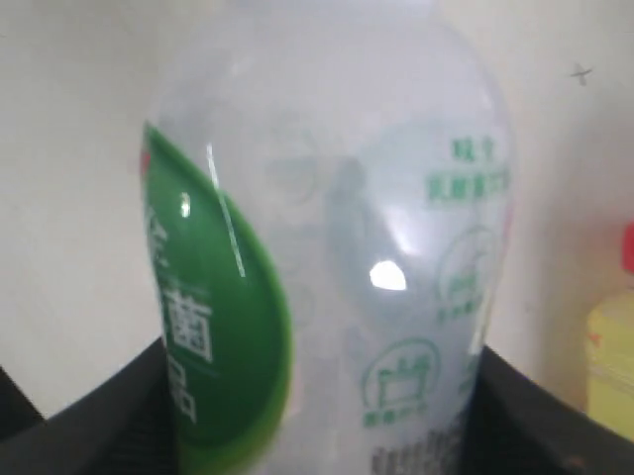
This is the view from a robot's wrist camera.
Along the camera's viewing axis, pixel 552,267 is 23.0 cm out.
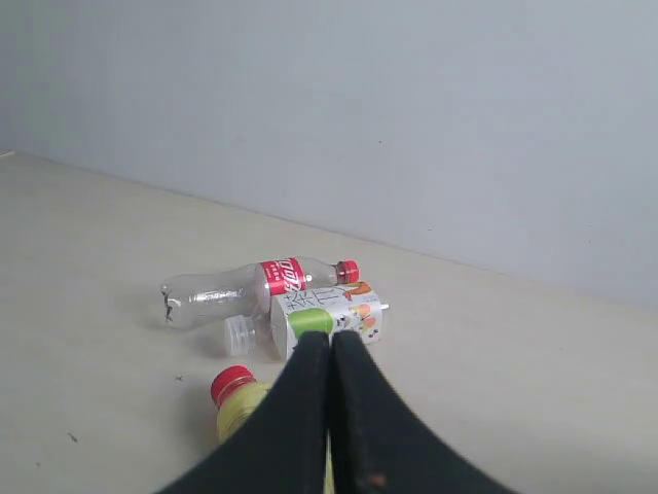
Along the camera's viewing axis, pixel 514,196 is 69.4 cm out.
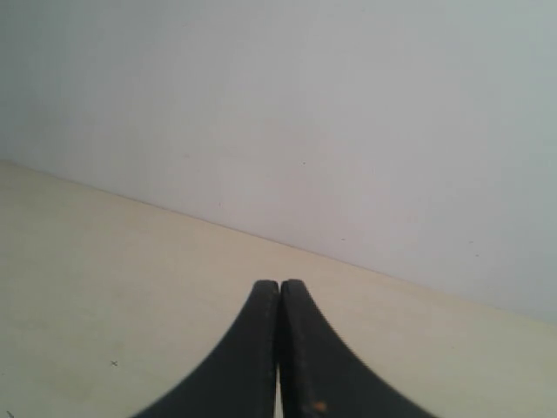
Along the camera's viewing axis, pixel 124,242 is 72.2 cm out.
